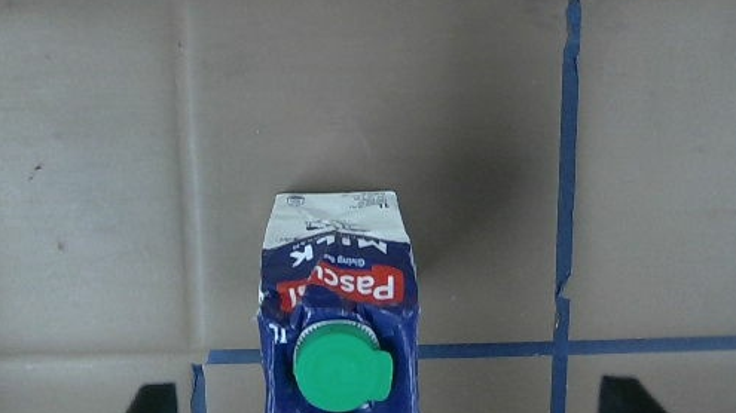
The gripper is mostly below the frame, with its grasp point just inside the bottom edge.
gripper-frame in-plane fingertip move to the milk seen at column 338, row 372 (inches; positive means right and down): [-0.4, 1.2]
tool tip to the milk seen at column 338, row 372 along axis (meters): 0.082
